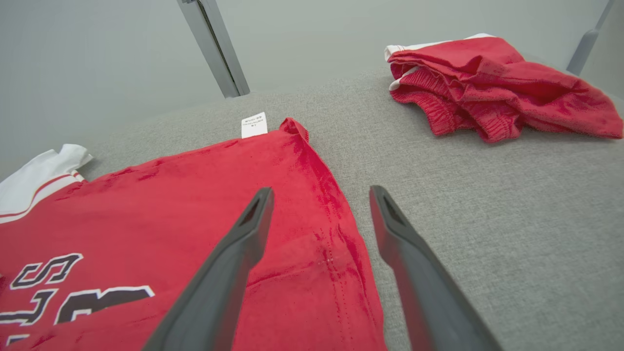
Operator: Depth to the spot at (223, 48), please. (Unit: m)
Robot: about 0.586m
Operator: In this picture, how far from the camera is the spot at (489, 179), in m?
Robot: about 0.181m
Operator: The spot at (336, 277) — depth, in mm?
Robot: about 147mm
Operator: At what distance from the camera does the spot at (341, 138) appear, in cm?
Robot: about 24.0cm
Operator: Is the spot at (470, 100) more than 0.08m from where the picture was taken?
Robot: yes
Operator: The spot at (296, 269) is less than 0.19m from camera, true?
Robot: yes
